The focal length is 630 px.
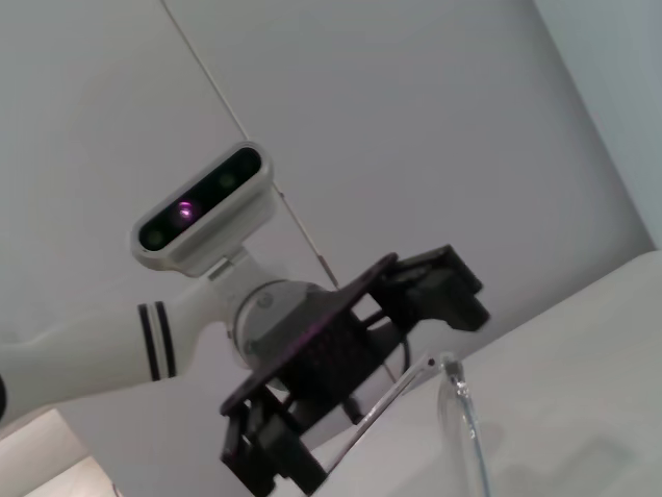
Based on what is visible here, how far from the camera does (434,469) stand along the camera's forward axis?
62.1 cm

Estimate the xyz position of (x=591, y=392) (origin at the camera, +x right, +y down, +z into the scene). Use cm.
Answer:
(24.9, 13.7, 60.3)

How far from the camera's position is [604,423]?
557 millimetres

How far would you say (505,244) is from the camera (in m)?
0.731

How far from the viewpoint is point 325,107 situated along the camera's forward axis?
671 mm

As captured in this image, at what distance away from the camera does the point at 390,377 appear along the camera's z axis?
722 mm

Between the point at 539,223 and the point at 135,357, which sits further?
the point at 539,223

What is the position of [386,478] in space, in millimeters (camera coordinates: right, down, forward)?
(57, 235, 646)

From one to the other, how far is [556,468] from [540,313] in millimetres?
261

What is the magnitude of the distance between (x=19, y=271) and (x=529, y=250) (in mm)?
561

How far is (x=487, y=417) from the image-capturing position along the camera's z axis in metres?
0.650

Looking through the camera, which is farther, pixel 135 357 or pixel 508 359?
pixel 508 359

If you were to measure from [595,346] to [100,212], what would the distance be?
0.538 m

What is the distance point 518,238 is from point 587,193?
94 mm

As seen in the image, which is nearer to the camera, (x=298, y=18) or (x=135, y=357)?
(x=135, y=357)

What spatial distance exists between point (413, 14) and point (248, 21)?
0.172 m

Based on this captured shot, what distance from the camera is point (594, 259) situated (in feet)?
2.463

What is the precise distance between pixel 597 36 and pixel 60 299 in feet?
2.046

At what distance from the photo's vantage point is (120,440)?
0.717m

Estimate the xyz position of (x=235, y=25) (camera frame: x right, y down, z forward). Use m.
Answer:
(-0.096, -0.225, 0.642)

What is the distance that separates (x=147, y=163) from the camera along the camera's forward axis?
65.9cm
